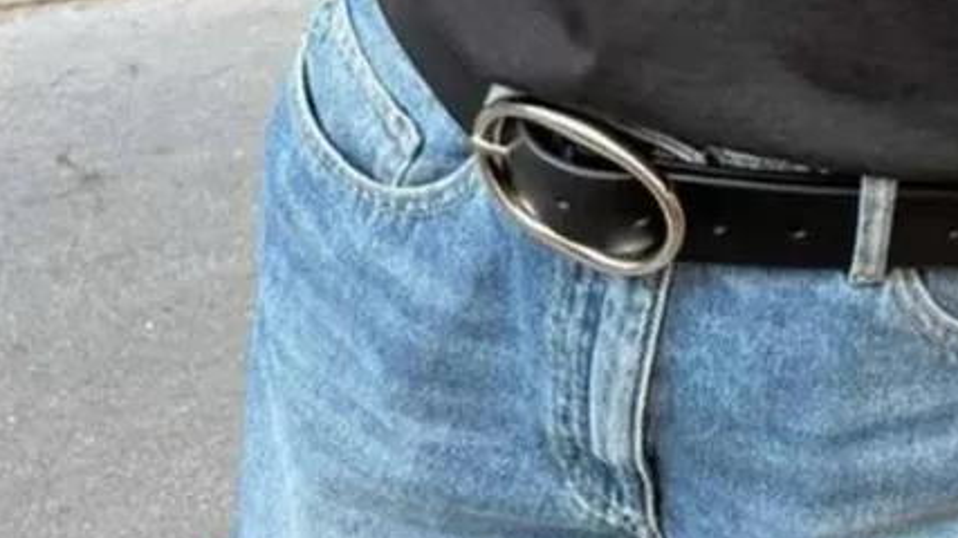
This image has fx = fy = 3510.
The camera sees the oval belt buckle at 600,151 at a depth of 4.4 feet.
The camera sees the surface at 187,460 at a depth of 8.3 feet.
The camera sees the black leather belt at a depth of 4.5 feet.
